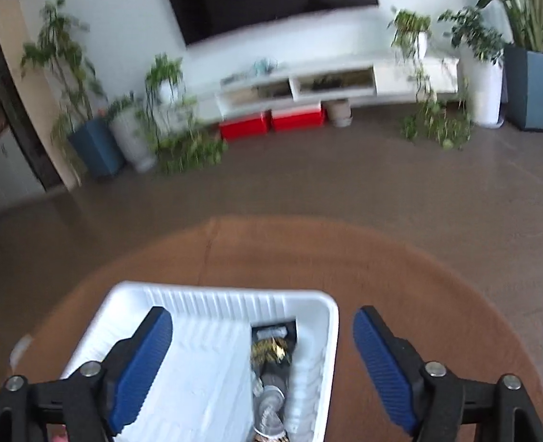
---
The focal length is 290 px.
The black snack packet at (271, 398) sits 0.2 metres from the camera.
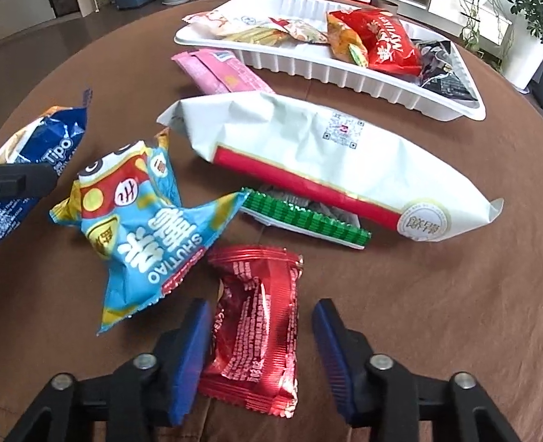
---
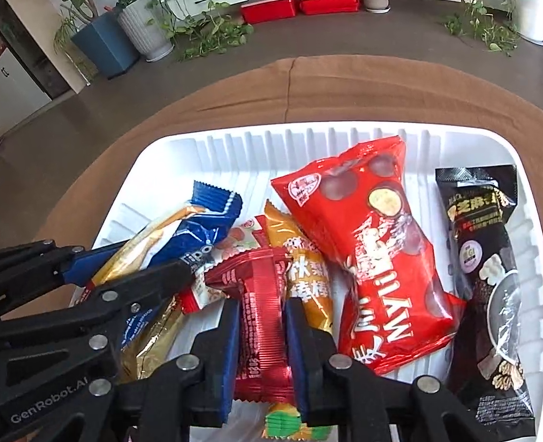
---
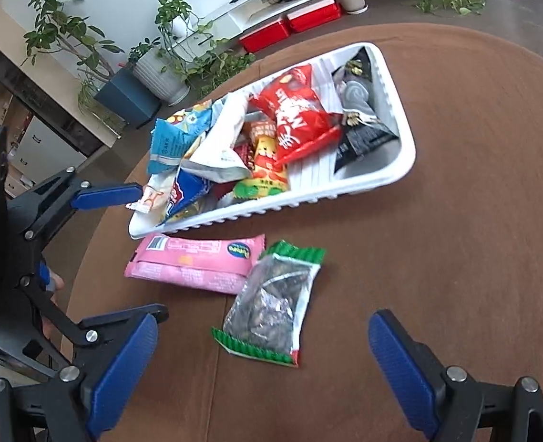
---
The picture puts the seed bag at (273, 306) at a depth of 0.2 metres.
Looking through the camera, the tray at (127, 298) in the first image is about 0.3 metres away.
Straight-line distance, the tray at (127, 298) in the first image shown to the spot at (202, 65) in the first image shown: 2.1 metres.
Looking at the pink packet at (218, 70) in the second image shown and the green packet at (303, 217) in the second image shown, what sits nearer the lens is the green packet.
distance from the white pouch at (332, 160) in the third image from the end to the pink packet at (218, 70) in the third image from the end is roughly 0.1 metres
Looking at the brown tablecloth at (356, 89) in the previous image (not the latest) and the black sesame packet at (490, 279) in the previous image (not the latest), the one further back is the brown tablecloth.
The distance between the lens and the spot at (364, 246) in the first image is 0.3 metres.
